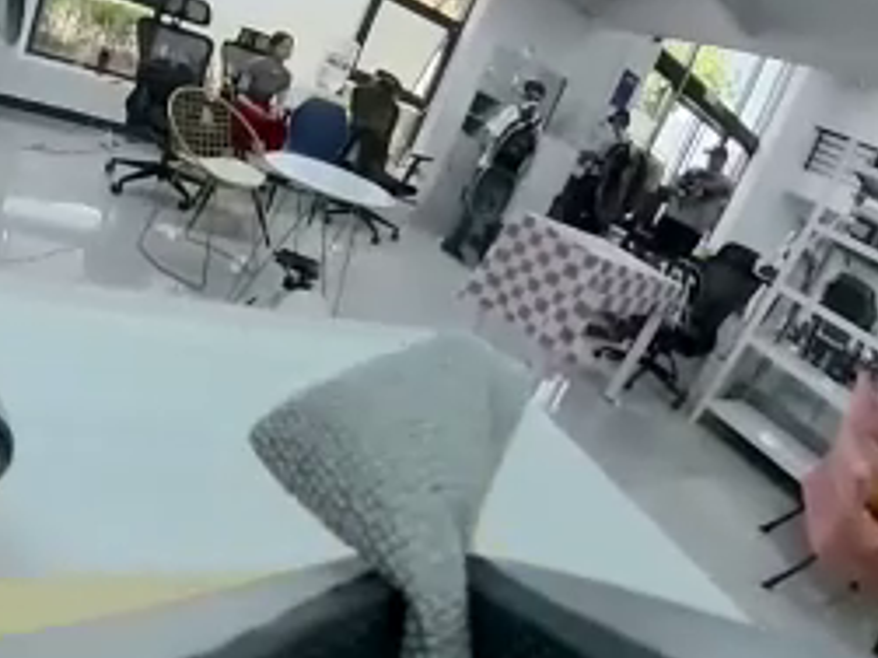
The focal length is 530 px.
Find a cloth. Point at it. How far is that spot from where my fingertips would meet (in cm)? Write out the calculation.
Where the fingertips would meet: at (404, 540), depth ≈ 10.7 cm
Cloth: at (543, 274), depth ≈ 249.3 cm
Forward = object depth - fingertip depth = 249.3 - 10.7 = 238.6 cm
Right of the fingertips ≈ 51.5 cm
Down from the fingertips ≈ -13.4 cm
Distance = sqrt(forward^2 + right^2 + down^2) = sqrt(238.6^2 + 51.5^2 + (-13.4)^2) = 244.5 cm
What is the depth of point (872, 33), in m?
2.858
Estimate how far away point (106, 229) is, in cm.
232.8
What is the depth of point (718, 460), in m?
2.828
